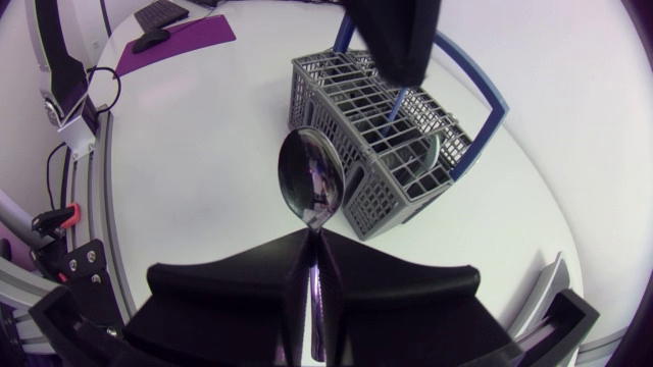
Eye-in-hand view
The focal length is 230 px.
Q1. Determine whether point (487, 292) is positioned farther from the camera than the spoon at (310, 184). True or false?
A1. true

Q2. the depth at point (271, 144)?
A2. 0.336 metres

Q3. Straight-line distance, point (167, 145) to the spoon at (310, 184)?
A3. 0.315 metres

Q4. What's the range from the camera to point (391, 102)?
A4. 0.240 metres

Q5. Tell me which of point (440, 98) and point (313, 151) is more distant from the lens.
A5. point (440, 98)

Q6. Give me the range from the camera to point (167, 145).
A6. 0.306 metres

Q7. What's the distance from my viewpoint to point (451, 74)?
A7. 0.602 metres

